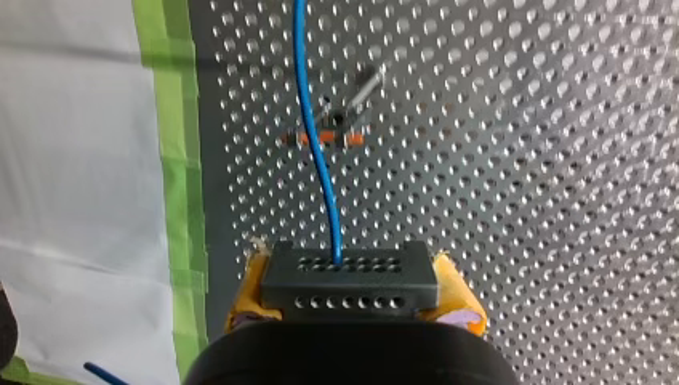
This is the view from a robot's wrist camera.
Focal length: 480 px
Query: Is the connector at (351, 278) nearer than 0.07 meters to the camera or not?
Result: Nope.
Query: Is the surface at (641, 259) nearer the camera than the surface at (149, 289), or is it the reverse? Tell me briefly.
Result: It's the surface at (641, 259).
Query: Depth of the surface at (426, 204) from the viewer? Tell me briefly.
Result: Somewhere near 0.416 meters.
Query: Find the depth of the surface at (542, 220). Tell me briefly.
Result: It's roughly 0.399 meters from the lens.
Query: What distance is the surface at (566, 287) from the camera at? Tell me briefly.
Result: Around 0.420 meters.
